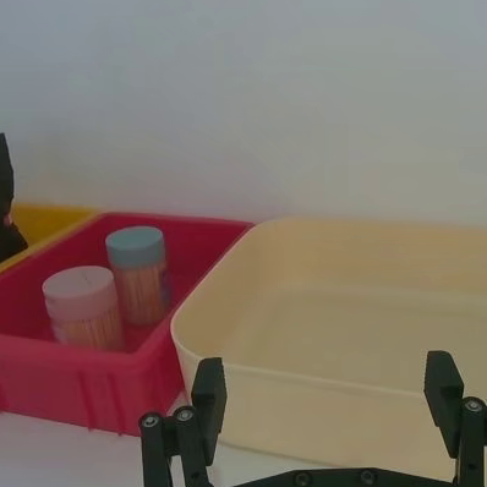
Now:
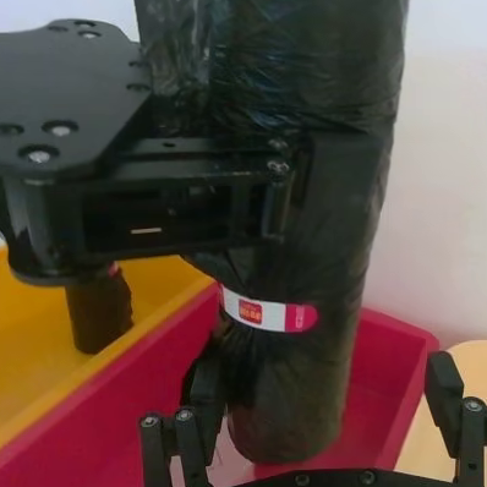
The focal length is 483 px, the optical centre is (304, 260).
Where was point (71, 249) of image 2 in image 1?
moved
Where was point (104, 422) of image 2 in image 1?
[17, 307]
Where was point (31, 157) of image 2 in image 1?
moved
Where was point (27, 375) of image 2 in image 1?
out of view
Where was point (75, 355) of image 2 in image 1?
out of view
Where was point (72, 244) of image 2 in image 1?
moved
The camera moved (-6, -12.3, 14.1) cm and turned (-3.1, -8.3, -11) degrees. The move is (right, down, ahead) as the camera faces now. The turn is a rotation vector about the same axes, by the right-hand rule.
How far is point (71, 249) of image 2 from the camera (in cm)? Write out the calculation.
In image 1: it moved, so can't triangulate
Estimated depth ≈ 9.0 cm
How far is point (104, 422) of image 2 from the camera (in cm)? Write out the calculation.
In image 1: (17, 307)
Lens distortion: small
With the camera's turn undone = (17, 307) rotated by (3.1, 8.3, 11) degrees = (104, 233)
Shift in y = 233 - 422 = -189 px
Pixels from centre = 233 - 260 = -27 px
Depth = (focal length · move down - pixels from centre · move ahead) / shift = (483 · (-12.3) - (-27) · 14.1) / (-189) = (-5940.9 - (-380.7)) / (-189) = -5560.2 / (-189) = 29.4 cm
